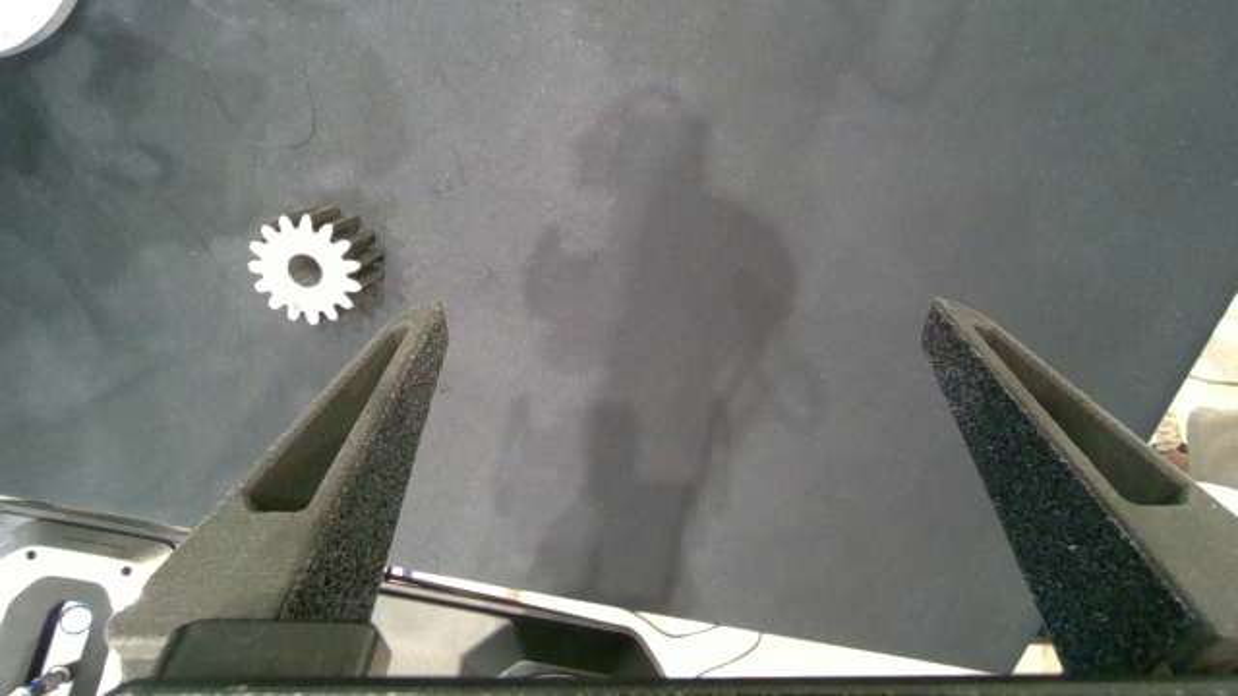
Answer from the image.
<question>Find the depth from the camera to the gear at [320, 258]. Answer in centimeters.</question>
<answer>Around 27.7 centimeters.</answer>
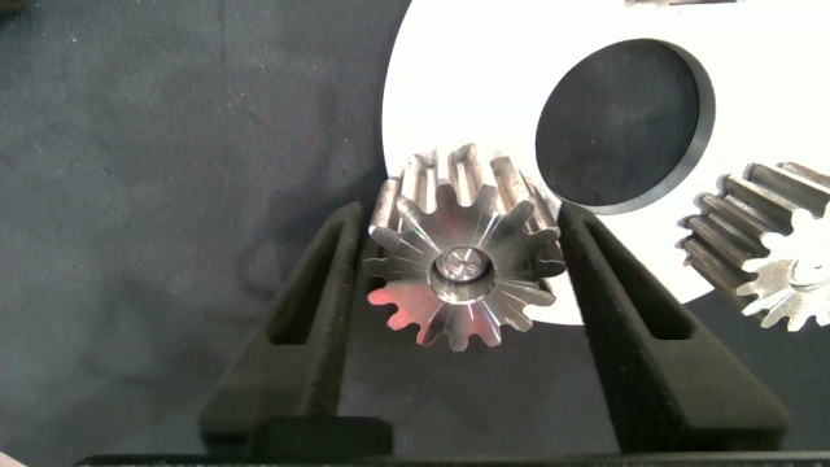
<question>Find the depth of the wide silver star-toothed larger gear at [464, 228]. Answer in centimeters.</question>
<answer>Around 10.1 centimeters.</answer>
